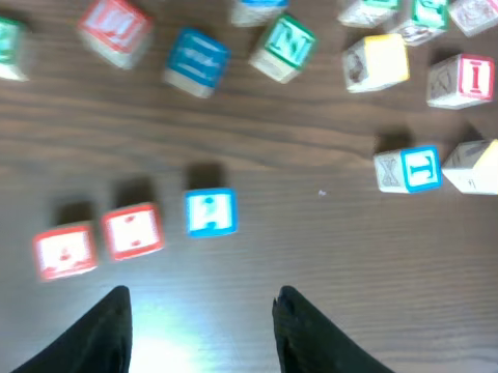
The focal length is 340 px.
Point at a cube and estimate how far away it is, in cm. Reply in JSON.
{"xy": [480, 167], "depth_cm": 25.2}
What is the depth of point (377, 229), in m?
0.274
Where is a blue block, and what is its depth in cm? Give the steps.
Pixel: (211, 203)
Edge pixels: (187, 214), (236, 210)
Apparent size = sqrt((236 - 187)^2 + (214 - 210)^2) = 49 px
Real size: about 3.3 cm
Depth = focal length * real size / apparent size = 340 * 3.3 / 49 = 22.9 cm
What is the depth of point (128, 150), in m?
0.244
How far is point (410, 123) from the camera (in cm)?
27.7
